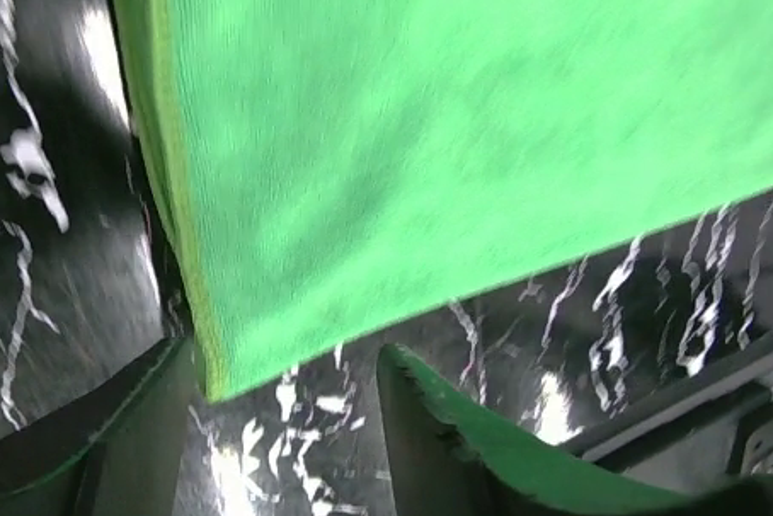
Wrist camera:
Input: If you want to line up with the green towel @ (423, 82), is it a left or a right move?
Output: Right
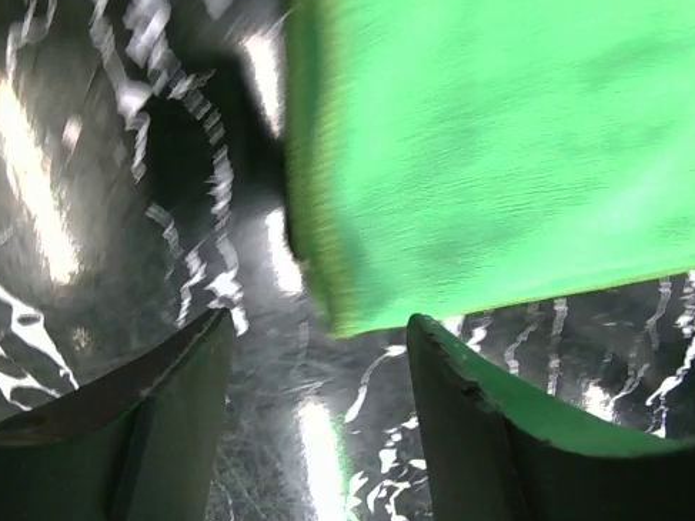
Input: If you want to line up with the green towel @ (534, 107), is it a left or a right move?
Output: Right
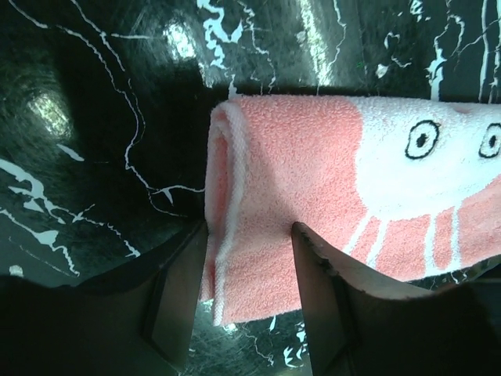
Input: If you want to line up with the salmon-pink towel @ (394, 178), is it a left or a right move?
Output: Right
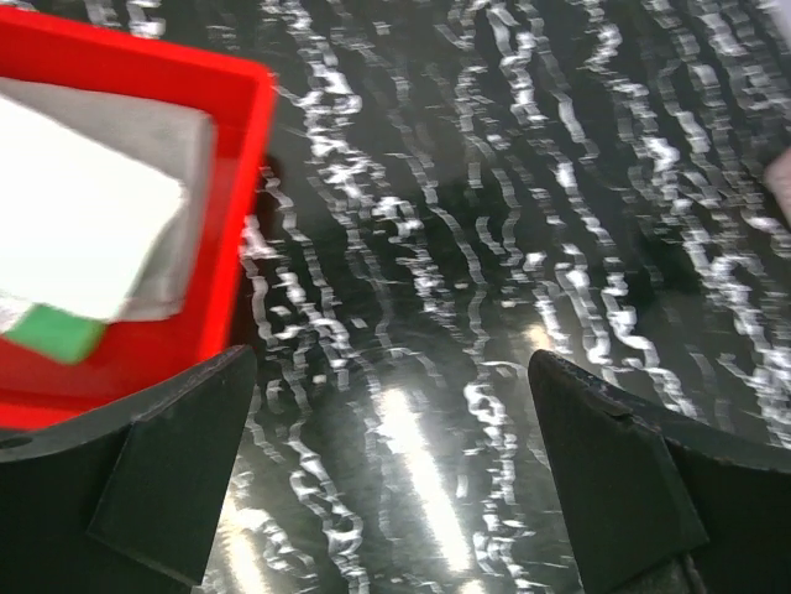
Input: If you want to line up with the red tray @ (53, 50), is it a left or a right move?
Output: Left
